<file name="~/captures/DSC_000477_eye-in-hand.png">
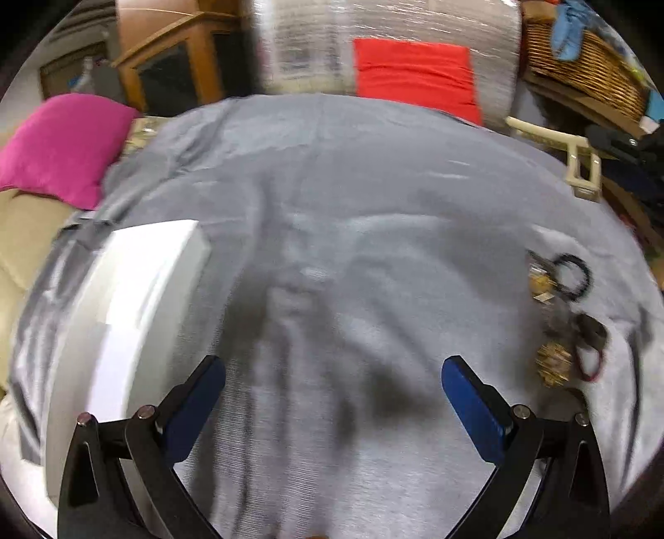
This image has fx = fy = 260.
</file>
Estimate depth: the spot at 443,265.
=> 21.5 cm
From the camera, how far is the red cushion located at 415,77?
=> 55.3 cm
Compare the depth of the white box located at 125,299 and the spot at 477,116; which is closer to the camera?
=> The white box located at 125,299
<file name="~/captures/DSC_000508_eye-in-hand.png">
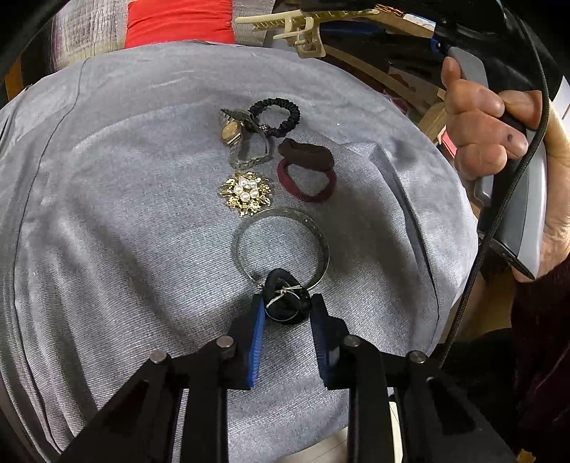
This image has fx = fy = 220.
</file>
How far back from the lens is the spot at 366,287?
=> 15.0 cm
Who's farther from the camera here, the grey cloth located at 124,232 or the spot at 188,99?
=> The spot at 188,99
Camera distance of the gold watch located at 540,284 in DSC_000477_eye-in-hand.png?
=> 18.3 cm
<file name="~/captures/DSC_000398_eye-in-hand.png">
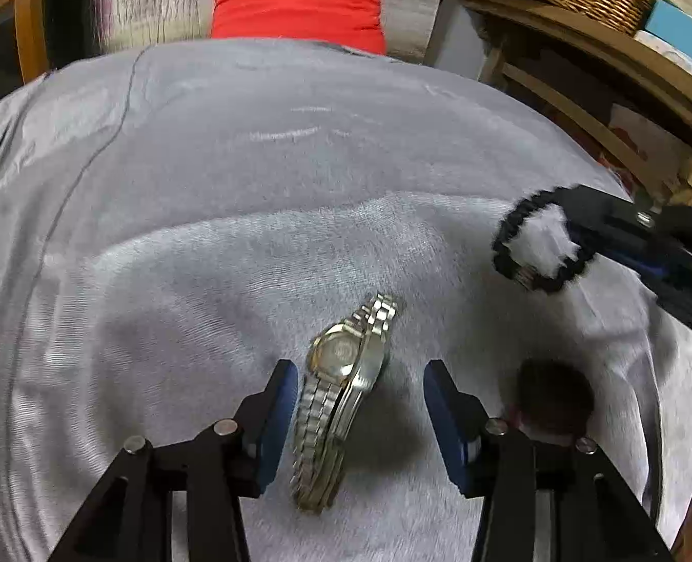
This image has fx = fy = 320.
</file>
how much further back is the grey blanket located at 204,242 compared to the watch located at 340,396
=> 5.1 cm
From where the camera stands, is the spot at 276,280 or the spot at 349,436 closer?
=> The spot at 349,436
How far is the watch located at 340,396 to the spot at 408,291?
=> 7.0 cm
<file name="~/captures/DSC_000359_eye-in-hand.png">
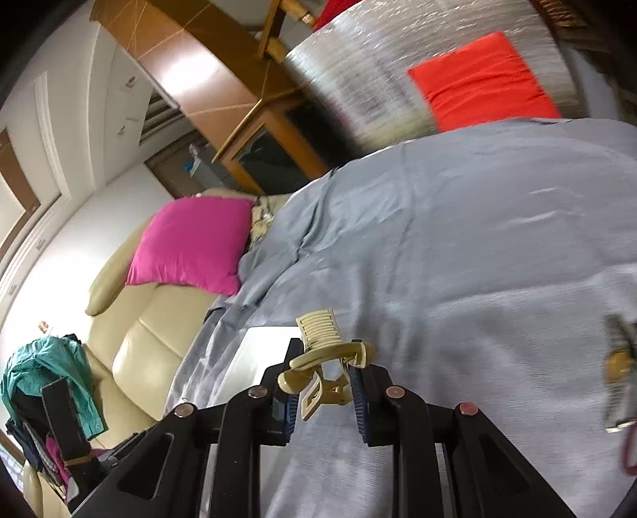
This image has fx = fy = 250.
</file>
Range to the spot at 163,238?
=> 60.2 cm
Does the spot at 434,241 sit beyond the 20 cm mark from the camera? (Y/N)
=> Y
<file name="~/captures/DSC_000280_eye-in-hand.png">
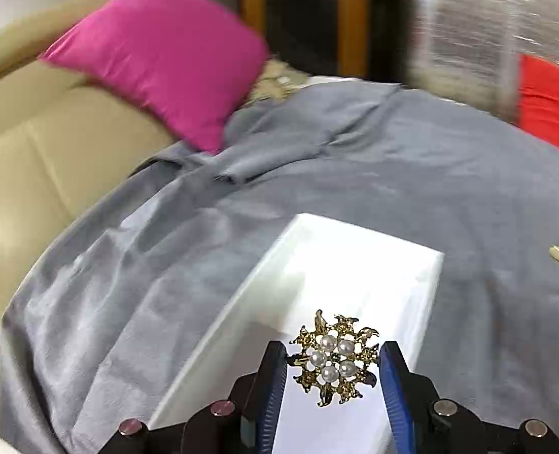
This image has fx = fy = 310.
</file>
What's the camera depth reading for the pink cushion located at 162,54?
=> 42.3 cm
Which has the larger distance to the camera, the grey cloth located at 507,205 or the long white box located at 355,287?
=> The grey cloth
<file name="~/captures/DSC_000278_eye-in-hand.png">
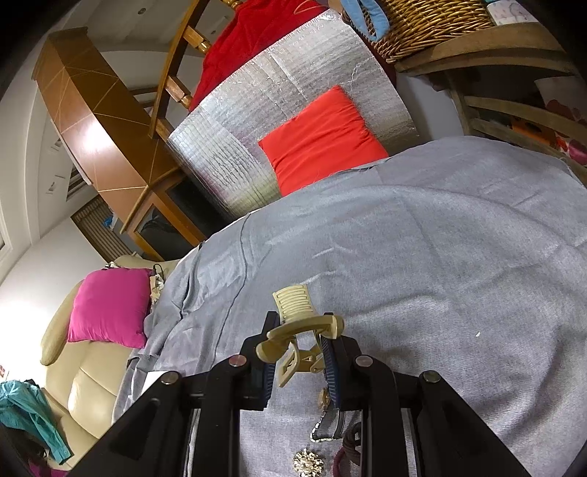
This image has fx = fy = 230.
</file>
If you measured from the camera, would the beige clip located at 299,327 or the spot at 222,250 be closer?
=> The beige clip located at 299,327
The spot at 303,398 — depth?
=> 22.7 cm
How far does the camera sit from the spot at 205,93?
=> 72.5 cm
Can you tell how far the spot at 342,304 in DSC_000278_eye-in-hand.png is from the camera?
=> 29.6 cm
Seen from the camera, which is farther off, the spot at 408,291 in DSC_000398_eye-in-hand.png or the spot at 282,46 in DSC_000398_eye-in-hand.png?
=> The spot at 282,46 in DSC_000398_eye-in-hand.png
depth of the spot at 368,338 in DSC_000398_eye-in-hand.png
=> 13.9 cm
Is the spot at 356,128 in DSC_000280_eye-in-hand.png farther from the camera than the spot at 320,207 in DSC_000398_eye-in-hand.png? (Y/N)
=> Y
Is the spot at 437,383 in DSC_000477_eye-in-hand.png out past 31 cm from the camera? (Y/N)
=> N
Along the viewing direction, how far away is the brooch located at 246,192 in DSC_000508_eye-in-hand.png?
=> 15.3 cm
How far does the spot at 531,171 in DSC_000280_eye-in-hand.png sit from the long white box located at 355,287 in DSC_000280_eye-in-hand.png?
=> 48.3 cm
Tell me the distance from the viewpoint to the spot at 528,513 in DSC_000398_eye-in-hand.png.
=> 4.1 cm
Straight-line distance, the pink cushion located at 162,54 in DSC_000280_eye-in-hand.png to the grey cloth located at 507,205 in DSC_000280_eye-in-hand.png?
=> 58.6 cm
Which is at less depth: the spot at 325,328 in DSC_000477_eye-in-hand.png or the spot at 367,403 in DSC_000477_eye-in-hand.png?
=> The spot at 367,403 in DSC_000477_eye-in-hand.png
